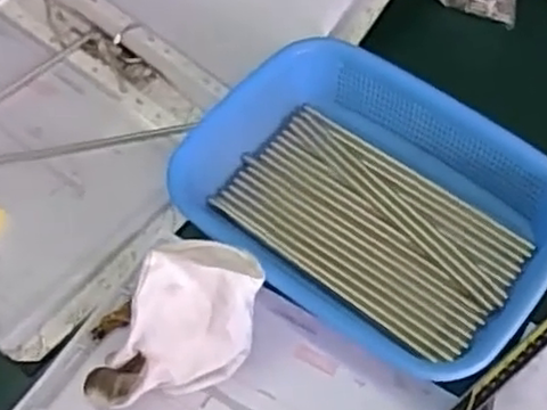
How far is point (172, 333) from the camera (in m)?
0.510
